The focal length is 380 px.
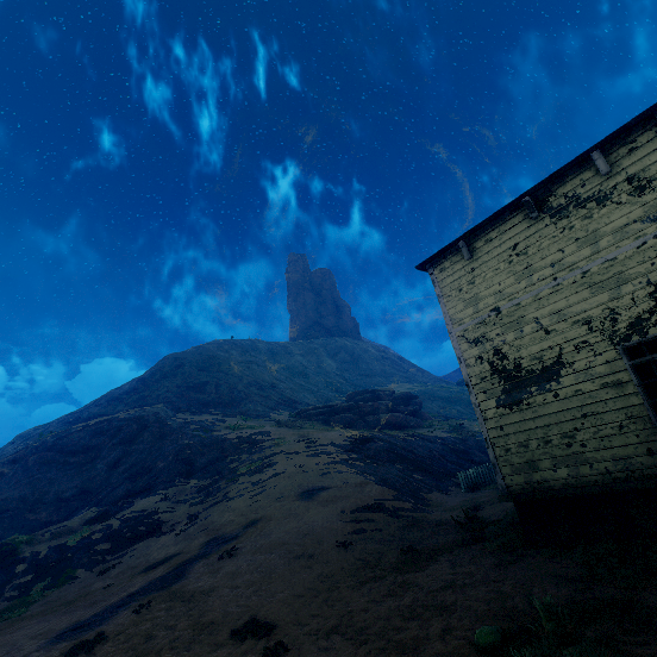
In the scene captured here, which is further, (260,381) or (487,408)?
(260,381)

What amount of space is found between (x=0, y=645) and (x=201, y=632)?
6.80m

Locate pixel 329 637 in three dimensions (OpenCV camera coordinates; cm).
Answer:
(2, 485, 600)

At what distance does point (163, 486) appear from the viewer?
2269 centimetres

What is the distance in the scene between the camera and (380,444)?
23.9 m

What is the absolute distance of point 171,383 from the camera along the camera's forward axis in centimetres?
4335

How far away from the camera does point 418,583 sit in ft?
24.4

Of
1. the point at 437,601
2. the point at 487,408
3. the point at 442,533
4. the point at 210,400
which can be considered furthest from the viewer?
the point at 210,400

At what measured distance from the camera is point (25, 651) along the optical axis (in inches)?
347

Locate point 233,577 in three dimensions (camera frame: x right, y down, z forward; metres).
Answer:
(-2.38, 6.33, 9.82)

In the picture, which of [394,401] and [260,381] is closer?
[394,401]

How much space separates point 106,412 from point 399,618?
43342mm

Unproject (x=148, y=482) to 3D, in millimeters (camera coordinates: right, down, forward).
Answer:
(-10884, 9372, 23732)

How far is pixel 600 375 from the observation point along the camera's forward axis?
7.13 meters

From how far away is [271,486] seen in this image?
1763cm

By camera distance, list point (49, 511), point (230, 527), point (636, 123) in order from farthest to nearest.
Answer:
1. point (49, 511)
2. point (230, 527)
3. point (636, 123)

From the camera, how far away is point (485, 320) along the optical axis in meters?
9.12

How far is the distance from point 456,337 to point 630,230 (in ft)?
13.9

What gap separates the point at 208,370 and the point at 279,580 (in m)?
39.5

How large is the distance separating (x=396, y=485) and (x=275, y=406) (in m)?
24.4

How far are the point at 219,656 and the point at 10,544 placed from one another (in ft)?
67.3

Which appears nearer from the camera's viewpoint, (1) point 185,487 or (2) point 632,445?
(2) point 632,445

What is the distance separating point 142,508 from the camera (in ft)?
65.6
